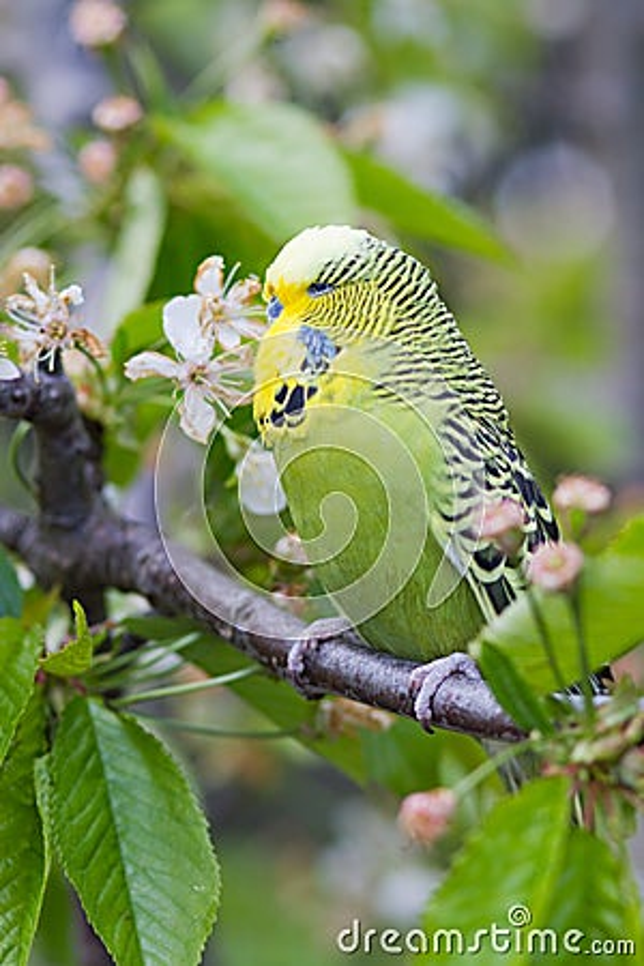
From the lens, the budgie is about fifty-three centimetres away.
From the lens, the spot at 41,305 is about fifty-four centimetres away.
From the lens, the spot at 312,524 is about fifty-four centimetres away.
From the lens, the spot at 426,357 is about fifty-three centimetres away.
